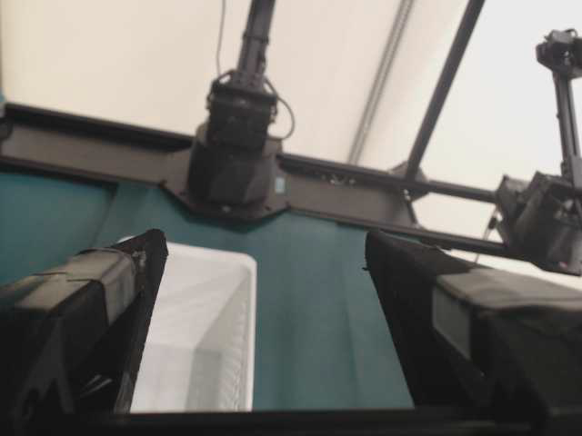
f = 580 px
[request] Need the farther of the surface at column 508, row 181 and the surface at column 331, row 292 from the camera.
[reply] the surface at column 508, row 181
[request] In terms of depth, which comes first from the camera: the surface at column 220, row 140 or the surface at column 186, row 30?
[reply] the surface at column 220, row 140
[request] Okay, how far behind the surface at column 57, row 140 does the surface at column 511, row 106 sit? A rough figure will do.
[reply] 55 cm
[request] please estimate depth for the surface at column 96, row 197
A rough figure will do.
[reply] 84 cm
[request] For the log: distance between the surface at column 96, row 197 and the surface at column 508, row 181? A rough figure will do.
[reply] 70 cm
